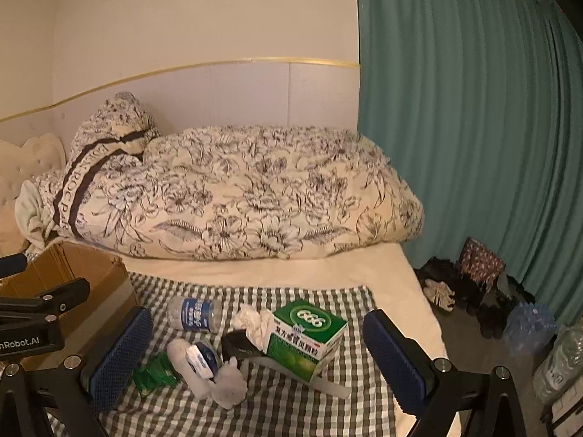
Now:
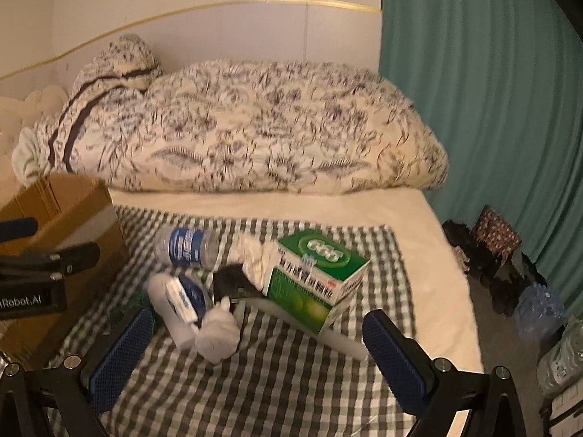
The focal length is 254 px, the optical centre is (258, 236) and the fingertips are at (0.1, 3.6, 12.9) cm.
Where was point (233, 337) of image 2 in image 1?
[241, 387]
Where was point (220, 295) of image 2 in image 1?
[228, 355]
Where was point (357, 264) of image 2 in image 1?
[338, 326]
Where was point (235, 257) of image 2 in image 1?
[239, 325]
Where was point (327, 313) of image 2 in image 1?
[315, 366]
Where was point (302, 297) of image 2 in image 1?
[294, 355]
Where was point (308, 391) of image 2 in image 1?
[304, 425]
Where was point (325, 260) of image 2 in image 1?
[311, 326]
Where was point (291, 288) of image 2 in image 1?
[285, 348]
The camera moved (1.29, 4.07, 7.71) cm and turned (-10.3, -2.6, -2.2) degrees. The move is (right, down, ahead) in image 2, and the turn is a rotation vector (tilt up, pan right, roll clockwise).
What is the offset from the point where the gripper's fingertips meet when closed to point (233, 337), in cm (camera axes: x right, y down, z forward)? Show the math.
Match in image 1: (241, 387)
Lens distortion: too large to triangulate
Depth ≈ 25.8 cm
Right of the camera ≈ -2.7 cm
Down from the camera ≈ 10.9 cm
From the fingertips = (right, down, depth) - fingertips = (-2.7, 10.9, 25.8) - (0.1, 3.6, 12.9) = (-2.8, 7.3, 12.9) cm
Between the fingers? no
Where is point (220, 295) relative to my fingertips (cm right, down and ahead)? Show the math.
Match in image 1: (228, 355)
Lens distortion: too large to triangulate
Depth ≈ 31.7 cm
Right of the camera ≈ -4.9 cm
Down from the camera ≈ 7.6 cm
From the fingertips = (right, down, depth) - fingertips = (-4.9, 7.6, 31.7) - (0.1, 3.6, 12.9) = (-5.0, 4.0, 18.8) cm
Between the fingers? no
